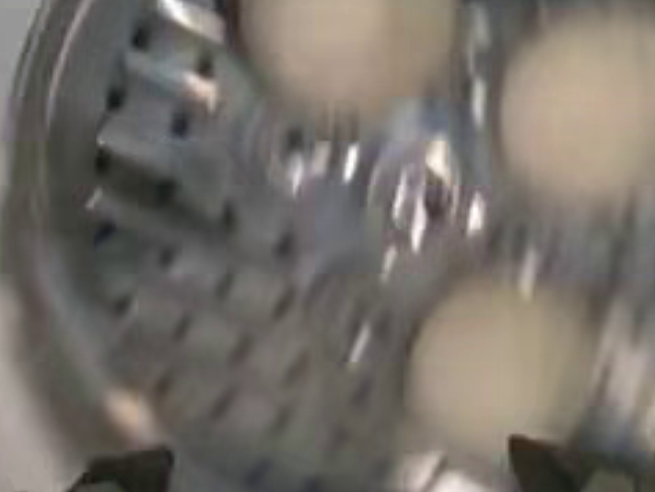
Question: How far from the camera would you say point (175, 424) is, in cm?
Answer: Approx. 35.3 cm.

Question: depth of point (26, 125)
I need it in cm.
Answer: Approx. 25.1 cm.

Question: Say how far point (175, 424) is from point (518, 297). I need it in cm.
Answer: Approx. 14.3 cm.

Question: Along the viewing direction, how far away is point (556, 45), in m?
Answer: Approx. 0.338 m.

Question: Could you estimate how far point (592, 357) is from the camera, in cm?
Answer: Approx. 36.5 cm.

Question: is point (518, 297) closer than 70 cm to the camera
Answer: Yep.

